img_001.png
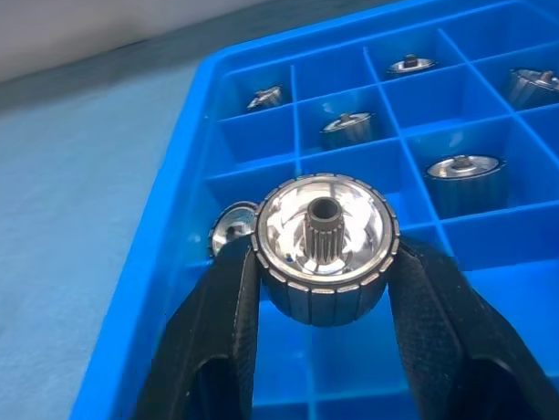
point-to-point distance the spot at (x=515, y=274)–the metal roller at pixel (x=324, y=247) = 0.112 m
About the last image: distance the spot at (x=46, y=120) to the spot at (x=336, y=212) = 0.431 m
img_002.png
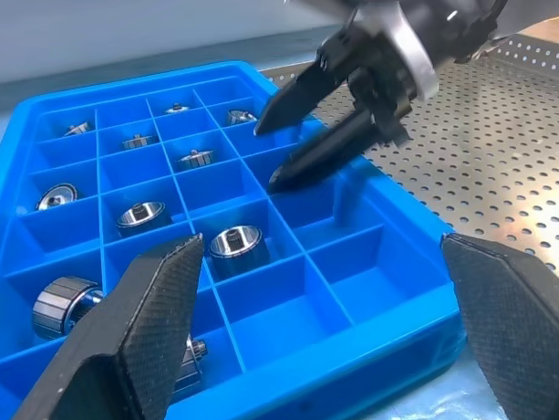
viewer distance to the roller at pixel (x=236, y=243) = 0.219 m
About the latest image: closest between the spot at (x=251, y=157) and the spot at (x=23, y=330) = the spot at (x=23, y=330)
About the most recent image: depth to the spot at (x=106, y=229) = 0.217 m
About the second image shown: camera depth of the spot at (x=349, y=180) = 0.238 m
